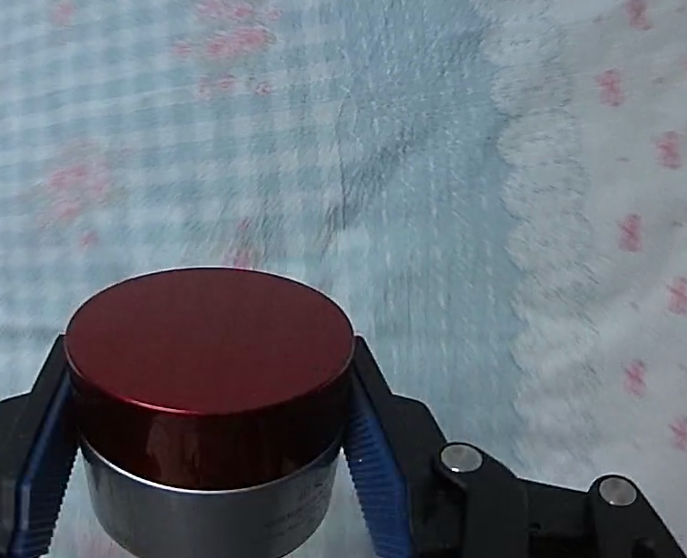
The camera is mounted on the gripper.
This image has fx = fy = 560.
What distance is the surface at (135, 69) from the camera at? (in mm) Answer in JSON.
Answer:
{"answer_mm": 239}
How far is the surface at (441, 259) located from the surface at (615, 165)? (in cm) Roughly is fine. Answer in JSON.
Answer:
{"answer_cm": 9}
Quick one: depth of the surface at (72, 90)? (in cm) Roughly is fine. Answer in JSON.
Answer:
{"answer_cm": 24}
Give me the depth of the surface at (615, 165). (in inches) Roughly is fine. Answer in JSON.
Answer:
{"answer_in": 8}
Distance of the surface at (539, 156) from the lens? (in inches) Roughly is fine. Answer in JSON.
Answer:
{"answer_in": 9}
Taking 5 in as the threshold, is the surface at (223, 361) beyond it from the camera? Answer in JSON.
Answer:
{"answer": false}
